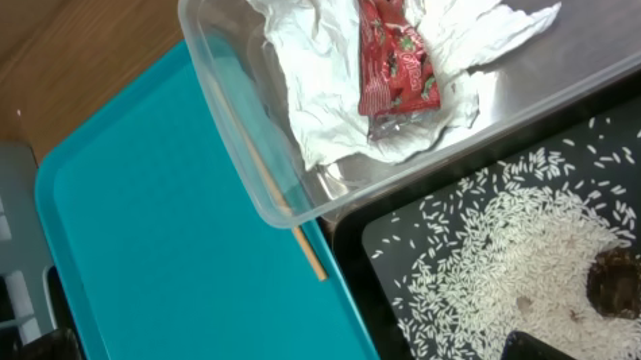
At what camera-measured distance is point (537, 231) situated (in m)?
0.30

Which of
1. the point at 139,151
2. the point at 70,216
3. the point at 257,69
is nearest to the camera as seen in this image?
the point at 257,69

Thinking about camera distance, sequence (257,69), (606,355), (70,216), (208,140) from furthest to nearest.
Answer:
(70,216) → (208,140) → (257,69) → (606,355)

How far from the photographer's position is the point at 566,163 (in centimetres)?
30.1

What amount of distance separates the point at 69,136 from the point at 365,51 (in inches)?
13.36

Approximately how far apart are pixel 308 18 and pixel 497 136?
0.17m

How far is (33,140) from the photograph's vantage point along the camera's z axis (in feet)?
1.67

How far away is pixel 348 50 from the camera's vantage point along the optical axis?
34.2 cm

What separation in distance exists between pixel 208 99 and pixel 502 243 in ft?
0.74

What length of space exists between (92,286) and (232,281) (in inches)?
7.25

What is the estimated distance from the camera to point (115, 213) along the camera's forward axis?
1.475ft

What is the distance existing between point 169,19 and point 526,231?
0.38 m

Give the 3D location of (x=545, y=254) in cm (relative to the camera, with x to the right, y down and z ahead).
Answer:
(15.0, 5.0, 30.1)

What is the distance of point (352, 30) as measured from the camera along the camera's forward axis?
13.30 inches

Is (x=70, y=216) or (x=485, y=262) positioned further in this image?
(x=70, y=216)

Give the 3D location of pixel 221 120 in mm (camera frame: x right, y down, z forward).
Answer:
(-65, -39, 284)

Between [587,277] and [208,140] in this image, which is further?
[208,140]

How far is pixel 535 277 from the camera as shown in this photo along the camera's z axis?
303 mm

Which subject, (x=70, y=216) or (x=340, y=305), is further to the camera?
(x=70, y=216)

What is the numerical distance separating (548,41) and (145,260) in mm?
395

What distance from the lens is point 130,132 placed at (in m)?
0.45

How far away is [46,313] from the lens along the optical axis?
42.9 centimetres

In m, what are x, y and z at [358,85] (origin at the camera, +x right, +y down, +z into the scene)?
(0.027, -0.068, 0.323)
